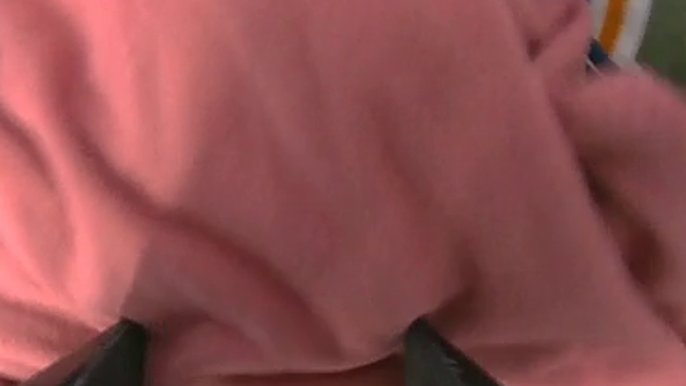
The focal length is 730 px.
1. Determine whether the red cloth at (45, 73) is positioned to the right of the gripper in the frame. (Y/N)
N
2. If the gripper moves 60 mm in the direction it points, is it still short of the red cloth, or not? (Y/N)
N
